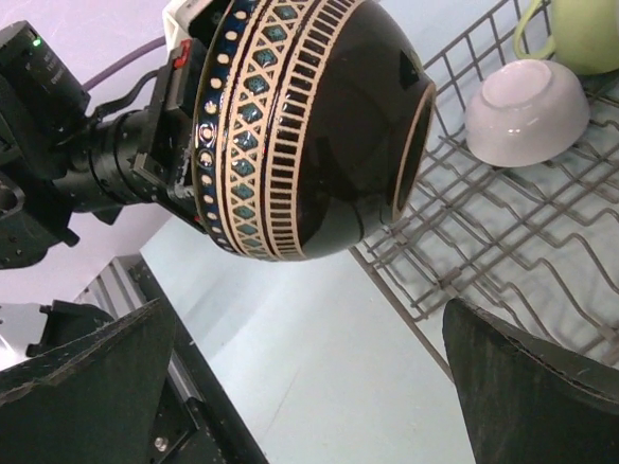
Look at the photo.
Input: Along the tool's pointing axis, how far past the tip is the white bowl at (x=527, y=110)? Roughly is fine.
Output: 27 cm
Input: Which of the dish rack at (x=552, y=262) and the dark brown bowl at (x=318, y=89) is closer to the fingertips?
Output: The dark brown bowl
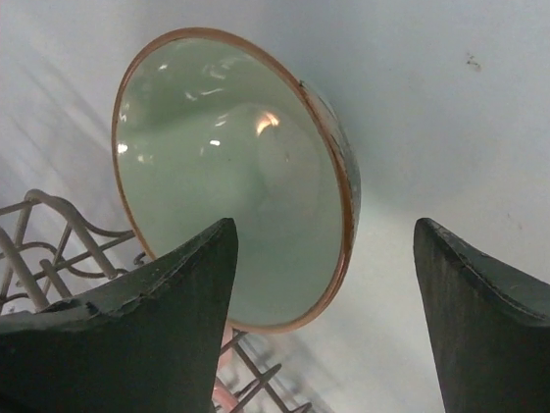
Input: Along the tool's pointing axis, how far past the tip is the pale green bowl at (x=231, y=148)? Roughly is fine.
Output: 5 cm
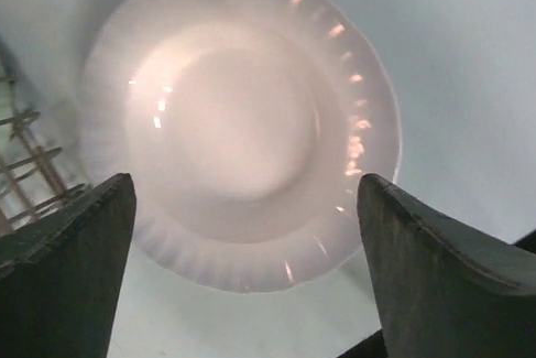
Input: Along the tool's pointing axis, how far past the tip is the white bowl at (x=241, y=110)? Roughly is fine.
Output: 10 cm
